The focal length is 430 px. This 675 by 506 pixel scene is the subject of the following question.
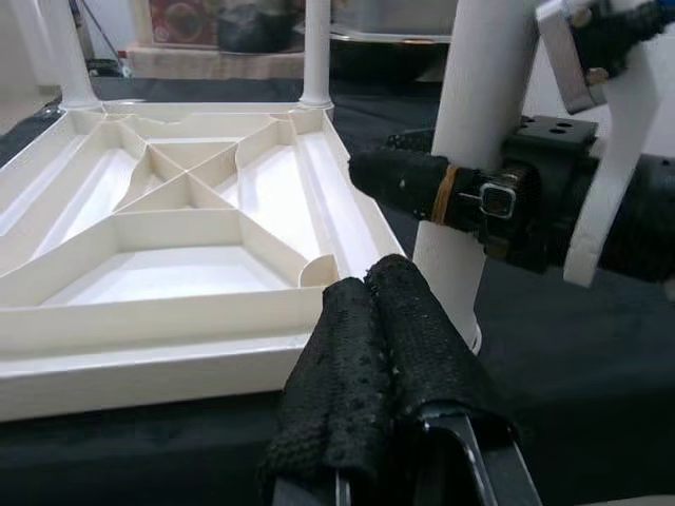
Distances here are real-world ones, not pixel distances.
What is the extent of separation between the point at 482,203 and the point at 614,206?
0.043 meters

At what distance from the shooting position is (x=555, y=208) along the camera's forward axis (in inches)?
6.14

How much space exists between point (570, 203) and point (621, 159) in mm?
22

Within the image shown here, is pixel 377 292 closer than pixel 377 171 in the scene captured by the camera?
Yes

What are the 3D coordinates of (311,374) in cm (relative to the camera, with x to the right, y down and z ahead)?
(-0.4, 1.8, 6.4)

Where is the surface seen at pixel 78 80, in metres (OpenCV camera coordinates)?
(-0.290, -0.191, 0.475)

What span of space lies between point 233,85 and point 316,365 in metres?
0.842

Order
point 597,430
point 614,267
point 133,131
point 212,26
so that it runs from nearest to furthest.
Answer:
point 614,267 < point 597,430 < point 133,131 < point 212,26

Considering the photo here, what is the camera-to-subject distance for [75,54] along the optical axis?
469mm

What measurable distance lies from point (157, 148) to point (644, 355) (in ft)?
1.317

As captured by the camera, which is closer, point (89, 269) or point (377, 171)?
point (377, 171)

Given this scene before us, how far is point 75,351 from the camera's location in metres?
0.216

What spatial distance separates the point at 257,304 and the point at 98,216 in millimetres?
195

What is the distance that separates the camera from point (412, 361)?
2.44 inches

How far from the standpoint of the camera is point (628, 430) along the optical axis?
0.234m

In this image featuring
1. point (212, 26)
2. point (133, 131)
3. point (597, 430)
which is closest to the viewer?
point (597, 430)

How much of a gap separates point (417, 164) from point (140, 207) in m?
0.210

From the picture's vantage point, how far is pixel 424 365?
0.199 ft

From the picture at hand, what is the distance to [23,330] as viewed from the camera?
0.206 m

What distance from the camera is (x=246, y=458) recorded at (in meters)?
0.185

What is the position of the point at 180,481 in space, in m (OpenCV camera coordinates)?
(-0.067, 0.097, 0.181)

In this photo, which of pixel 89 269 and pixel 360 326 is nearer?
pixel 360 326

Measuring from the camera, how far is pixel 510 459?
0.055 m
